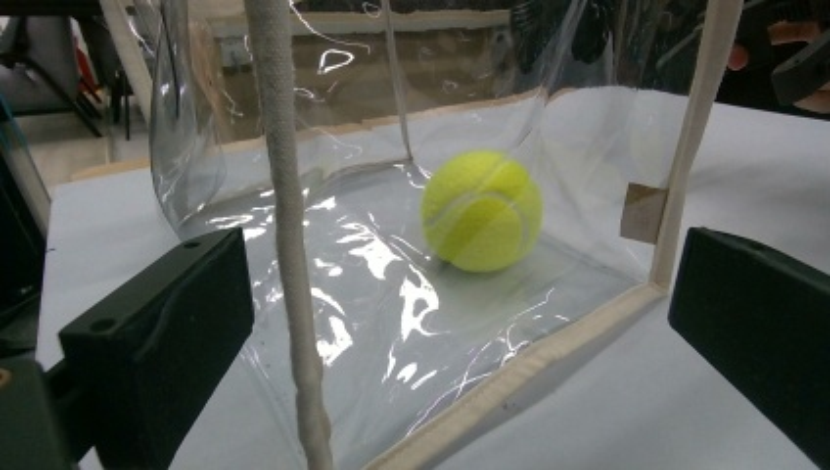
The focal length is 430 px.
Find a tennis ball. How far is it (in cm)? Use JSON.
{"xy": [482, 198], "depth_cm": 22.0}
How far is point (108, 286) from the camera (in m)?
0.240
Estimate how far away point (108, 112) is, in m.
2.315
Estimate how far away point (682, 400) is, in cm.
17.4
